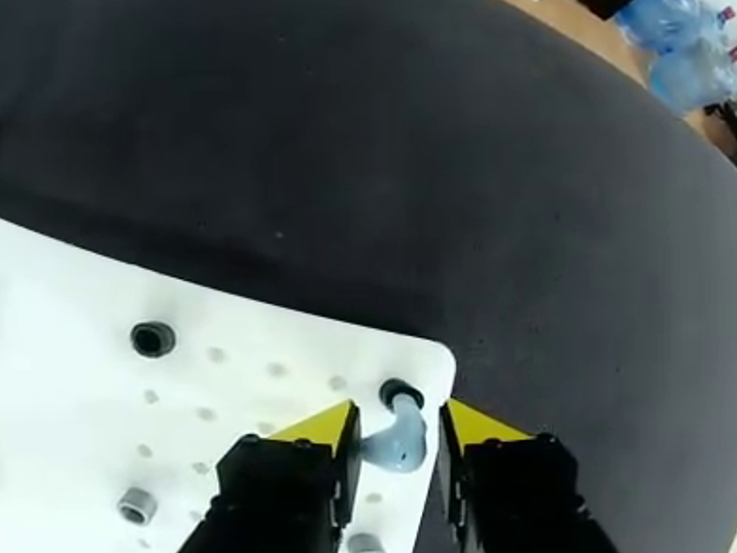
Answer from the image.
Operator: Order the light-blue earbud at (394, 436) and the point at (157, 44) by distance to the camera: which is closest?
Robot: light-blue earbud at (394, 436)
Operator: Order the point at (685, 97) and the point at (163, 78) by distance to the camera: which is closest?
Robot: point at (163, 78)
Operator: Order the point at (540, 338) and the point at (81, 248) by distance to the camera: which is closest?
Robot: point at (81, 248)
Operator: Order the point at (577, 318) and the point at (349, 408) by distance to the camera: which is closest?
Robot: point at (349, 408)
